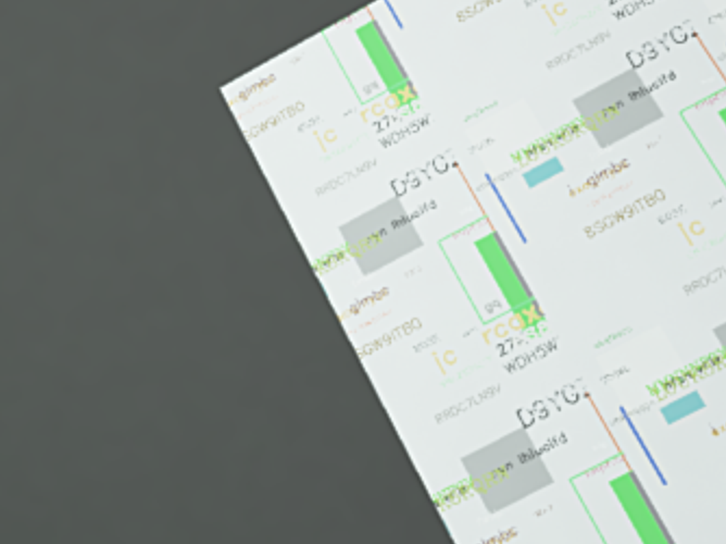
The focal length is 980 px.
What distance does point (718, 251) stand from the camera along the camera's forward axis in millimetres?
237

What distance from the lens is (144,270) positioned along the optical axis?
0.840ft

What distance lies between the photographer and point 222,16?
0.271 metres

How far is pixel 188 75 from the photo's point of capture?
268 millimetres

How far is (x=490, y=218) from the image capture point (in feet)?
0.810

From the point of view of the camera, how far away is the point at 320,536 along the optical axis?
23.3 centimetres

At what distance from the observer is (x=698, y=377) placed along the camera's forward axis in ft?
0.757
